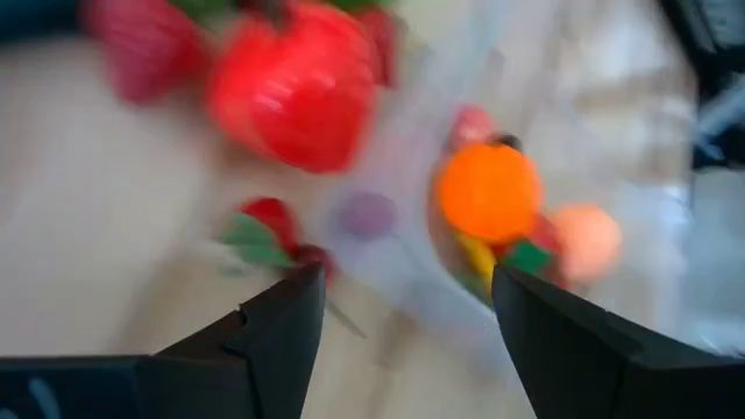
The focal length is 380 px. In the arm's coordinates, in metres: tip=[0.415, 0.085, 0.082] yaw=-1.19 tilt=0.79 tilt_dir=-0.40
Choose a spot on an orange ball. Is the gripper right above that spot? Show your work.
Orange ball: pixel (490, 191)
Going straight down, the gripper lands at: (307, 280)
Error right in the image ≈ 0.072 m
Error up in the image ≈ 0.041 m
Image right, in the arm's axes = (cos(yaw), sin(yaw)) = (cos(-1.19), sin(-1.19)) = (0.372, -0.928)
Image up, in the arm's axes = (-sin(yaw), cos(yaw)) = (0.928, 0.372)
Move = error right × image right + error up × image up = 0.072 × (0.372, -0.928) + 0.041 × (0.928, 0.372) = (0.065, -0.052) m
Goal = tip + move = (0.415, 0.085) + (0.065, -0.052) = (0.480, 0.033) m
Distance to move = √(0.065² + (-0.052)²) = 0.083 m
Lined up (within 0.02 m)? 0.083 ≥ 0.02, so no
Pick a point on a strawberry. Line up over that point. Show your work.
Strawberry: pixel (146, 33)
Going straight down, the gripper lands at: (307, 280)
Error right in the image ≈ -0.071 m
Error up in the image ≈ 0.073 m
Image right, in the arm's axes = (cos(yaw), sin(yaw)) = (cos(-1.19), sin(-1.19)) = (0.372, -0.928)
Image up, in the arm's axes = (-sin(yaw), cos(yaw)) = (0.928, 0.372)
Move = error right × image right + error up × image up = -0.071 × (0.372, -0.928) + 0.073 × (0.928, 0.372) = (0.041, 0.093) m
Goal = tip + move = (0.415, 0.085) + (0.041, 0.093) = (0.456, 0.178) m
Distance to move = √(0.041² + 0.093²) = 0.102 m
Already lined up (within 0.02 m)? 0.102 ≥ 0.02, so no
